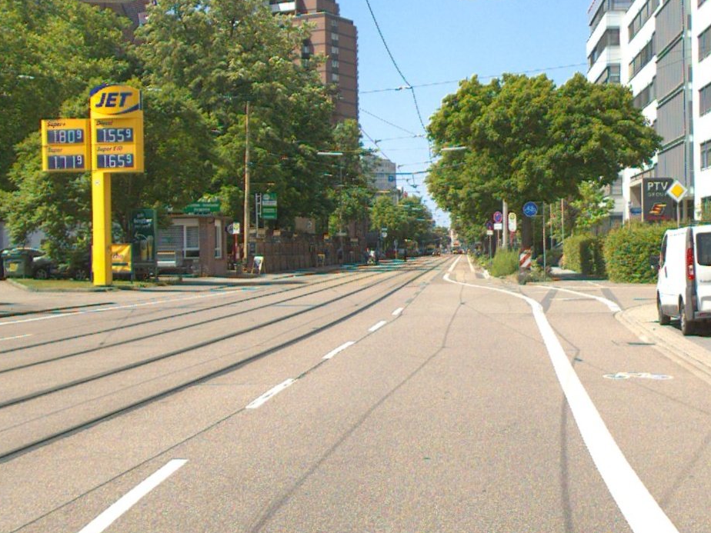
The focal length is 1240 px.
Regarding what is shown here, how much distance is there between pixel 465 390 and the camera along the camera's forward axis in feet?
45.9

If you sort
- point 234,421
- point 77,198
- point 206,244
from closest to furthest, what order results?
point 234,421, point 77,198, point 206,244

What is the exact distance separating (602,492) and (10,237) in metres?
70.0

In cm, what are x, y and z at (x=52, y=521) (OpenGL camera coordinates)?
(-168, -136, -722)

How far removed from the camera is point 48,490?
832 cm

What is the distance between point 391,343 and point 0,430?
10.0m

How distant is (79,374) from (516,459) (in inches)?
344

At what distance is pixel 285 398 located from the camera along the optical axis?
13.1 m

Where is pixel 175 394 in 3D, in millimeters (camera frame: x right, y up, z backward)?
(-1968, -1349, -13999)

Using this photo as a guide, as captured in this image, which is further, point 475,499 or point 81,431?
point 81,431

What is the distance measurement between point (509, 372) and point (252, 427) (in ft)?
19.2

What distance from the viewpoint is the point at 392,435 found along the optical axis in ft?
34.3

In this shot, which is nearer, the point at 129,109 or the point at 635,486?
the point at 635,486

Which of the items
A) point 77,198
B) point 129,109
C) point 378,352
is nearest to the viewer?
point 378,352

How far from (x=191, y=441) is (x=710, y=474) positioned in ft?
13.6

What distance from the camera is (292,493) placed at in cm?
806

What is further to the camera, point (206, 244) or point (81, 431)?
point (206, 244)

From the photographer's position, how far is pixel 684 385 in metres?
14.3

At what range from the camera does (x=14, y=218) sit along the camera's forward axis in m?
60.2

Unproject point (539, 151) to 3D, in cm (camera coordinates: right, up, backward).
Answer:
(798, 478, -5330)

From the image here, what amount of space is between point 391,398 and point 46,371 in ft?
20.0

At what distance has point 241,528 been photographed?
7010mm

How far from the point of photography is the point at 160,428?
11.1m
